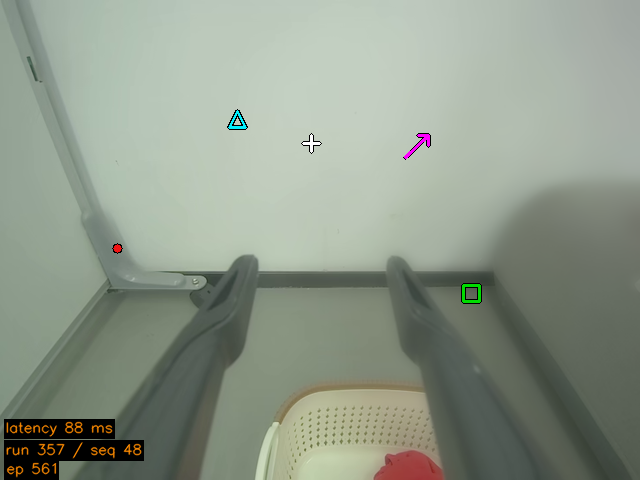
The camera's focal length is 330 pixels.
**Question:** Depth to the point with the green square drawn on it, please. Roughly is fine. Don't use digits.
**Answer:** Eighty-five centimetres

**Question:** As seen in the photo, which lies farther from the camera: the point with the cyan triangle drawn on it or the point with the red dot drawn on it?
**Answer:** The point with the red dot drawn on it

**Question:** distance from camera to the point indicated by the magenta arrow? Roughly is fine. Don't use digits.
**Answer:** Sixty-four centimetres

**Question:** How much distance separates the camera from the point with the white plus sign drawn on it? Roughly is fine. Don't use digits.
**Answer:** Sixty-four centimetres

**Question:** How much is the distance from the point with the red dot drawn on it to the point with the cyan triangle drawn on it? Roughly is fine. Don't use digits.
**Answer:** Forty-one centimetres

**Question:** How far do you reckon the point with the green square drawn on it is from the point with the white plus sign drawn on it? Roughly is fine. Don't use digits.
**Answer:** Fifty-seven centimetres

